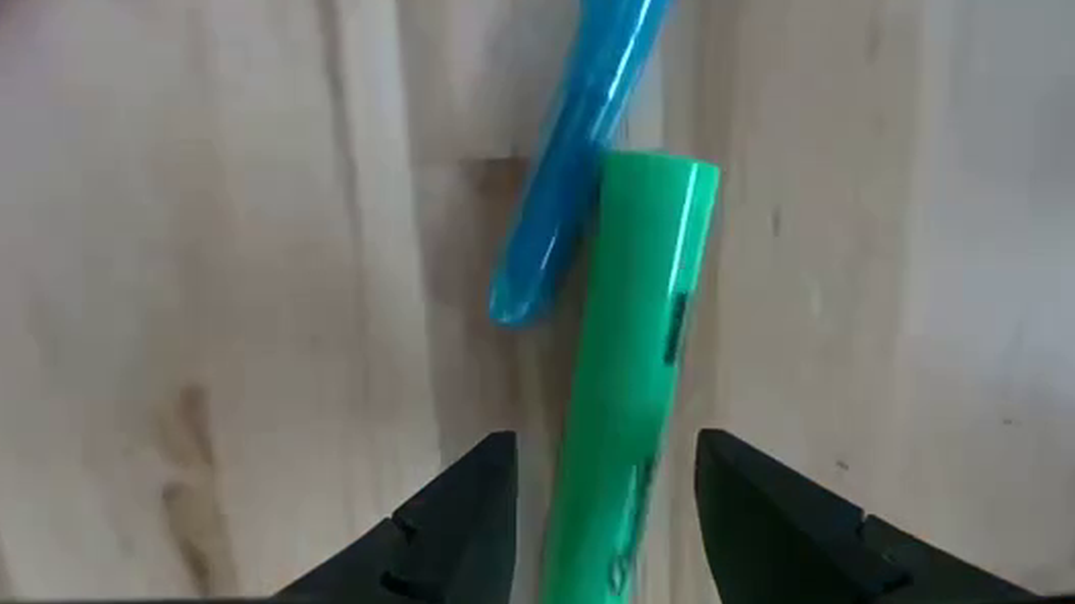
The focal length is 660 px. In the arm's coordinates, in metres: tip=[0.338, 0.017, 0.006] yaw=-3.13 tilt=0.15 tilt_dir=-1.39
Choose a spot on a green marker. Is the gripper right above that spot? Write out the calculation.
Green marker: pixel (631, 384)
Where the gripper would land: (615, 455)
Offset right in the picture: about 0.002 m
Offset up in the picture: about 0.012 m
Picture right, in the arm's axes = (cos(yaw), sin(yaw)) = (cos(-3.13), sin(-3.13)) = (-1.000, -0.012)
Picture up, in the arm's axes = (-sin(yaw), cos(yaw)) = (0.012, -1.000)
Move = offset right * picture right + offset up * picture up = 0.002 * (-1.000, -0.012) + 0.012 * (0.012, -1.000) = (-0.002, -0.012) m
Target = tip + move = (0.338, 0.017) + (-0.002, -0.012) = (0.336, 0.005) m
Distance to move = sqrt((-0.002)^2 + (-0.012)^2) = 0.012 m
Lined up (within 0.02 m)? 0.012 < 0.02, so yes
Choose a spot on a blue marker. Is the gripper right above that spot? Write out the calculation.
Blue marker: pixel (588, 141)
Where the gripper would land: (615, 455)
Offset right in the picture: about -0.004 m
Offset up in the picture: about 0.051 m
Picture right, in the arm's axes = (cos(yaw), sin(yaw)) = (cos(-3.13), sin(-3.13)) = (-1.000, -0.012)
Picture up, in the arm's axes = (-sin(yaw), cos(yaw)) = (0.012, -1.000)
Move = offset right * picture right + offset up * picture up = -0.004 * (-1.000, -0.012) + 0.051 * (0.012, -1.000) = (0.005, -0.051) m
Target = tip + move = (0.338, 0.017) + (0.005, -0.051) = (0.343, -0.034) m
Distance to move = sqrt(0.005^2 + (-0.051)^2) = 0.051 m
Lined up (within 0.02 m)? 0.051 >= 0.02, so no
